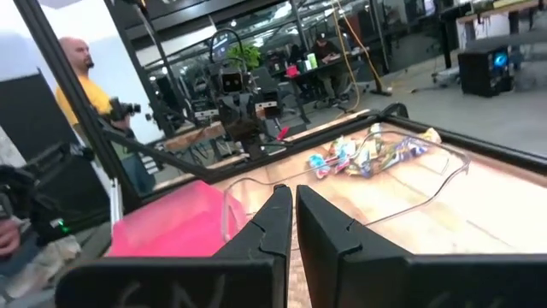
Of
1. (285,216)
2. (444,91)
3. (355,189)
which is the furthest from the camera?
(444,91)

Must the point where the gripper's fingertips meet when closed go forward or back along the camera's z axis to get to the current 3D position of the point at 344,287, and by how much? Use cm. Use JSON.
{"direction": "back", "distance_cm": 4.9}

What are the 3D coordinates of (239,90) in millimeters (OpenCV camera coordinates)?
(-67, -131, 590)

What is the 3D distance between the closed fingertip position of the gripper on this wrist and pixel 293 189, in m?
0.46

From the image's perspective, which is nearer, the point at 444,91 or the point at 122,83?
the point at 122,83

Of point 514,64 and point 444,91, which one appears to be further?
point 444,91

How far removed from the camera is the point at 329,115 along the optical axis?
4.56 m

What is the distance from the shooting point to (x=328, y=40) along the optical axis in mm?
4424

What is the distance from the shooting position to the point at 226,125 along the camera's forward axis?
57.7cm

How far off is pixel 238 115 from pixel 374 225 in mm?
329

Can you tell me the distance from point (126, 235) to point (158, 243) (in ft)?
0.21

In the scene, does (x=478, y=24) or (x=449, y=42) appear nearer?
(x=478, y=24)

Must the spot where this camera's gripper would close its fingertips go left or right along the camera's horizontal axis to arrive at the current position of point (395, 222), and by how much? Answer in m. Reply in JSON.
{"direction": "right", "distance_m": 0.157}

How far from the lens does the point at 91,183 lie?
277.8 cm

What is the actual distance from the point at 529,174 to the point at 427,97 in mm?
3852

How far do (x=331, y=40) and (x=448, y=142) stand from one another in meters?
4.33

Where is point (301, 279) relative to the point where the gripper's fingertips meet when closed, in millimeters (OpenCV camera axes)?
(25, 133, 222)

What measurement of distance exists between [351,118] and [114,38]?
2.69 meters

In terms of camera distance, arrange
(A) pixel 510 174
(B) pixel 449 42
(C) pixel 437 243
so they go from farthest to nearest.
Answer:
(B) pixel 449 42 > (A) pixel 510 174 > (C) pixel 437 243

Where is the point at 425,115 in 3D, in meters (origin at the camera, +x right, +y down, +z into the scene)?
(1.749, -0.421, 3.148)

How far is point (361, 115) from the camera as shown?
819 millimetres

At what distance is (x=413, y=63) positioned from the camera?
4.72 m

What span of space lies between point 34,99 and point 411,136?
3.19 meters

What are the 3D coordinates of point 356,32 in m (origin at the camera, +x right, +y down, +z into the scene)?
(1.389, -1.936, 4.506)

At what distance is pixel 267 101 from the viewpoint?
588 millimetres

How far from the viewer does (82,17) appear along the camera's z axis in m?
2.55

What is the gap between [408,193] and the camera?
1.391ft
